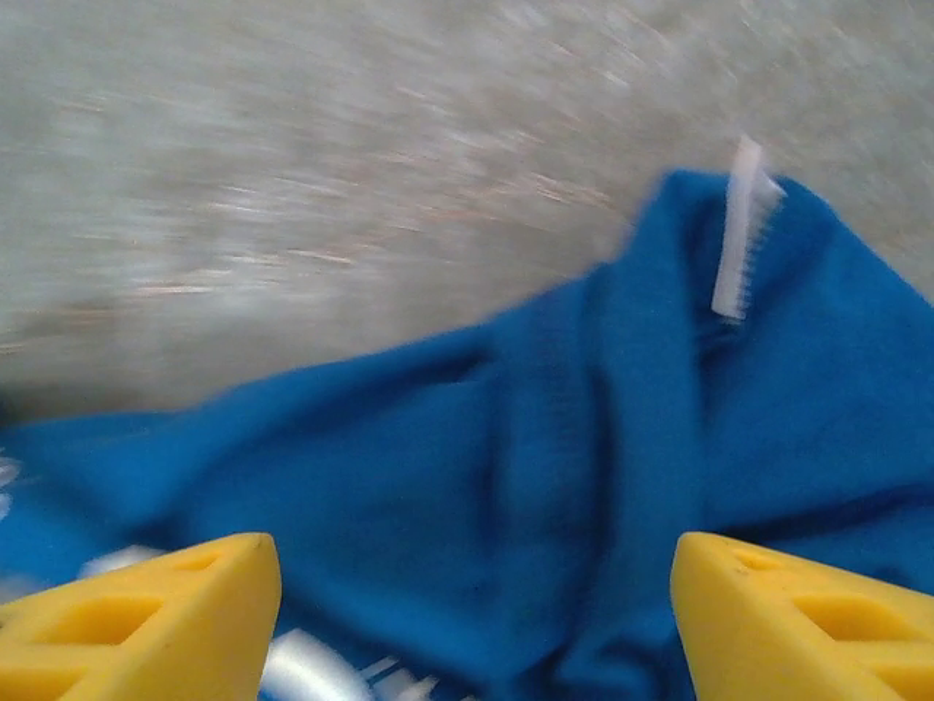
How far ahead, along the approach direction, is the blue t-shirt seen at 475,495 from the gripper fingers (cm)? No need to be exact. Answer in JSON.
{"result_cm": 3}
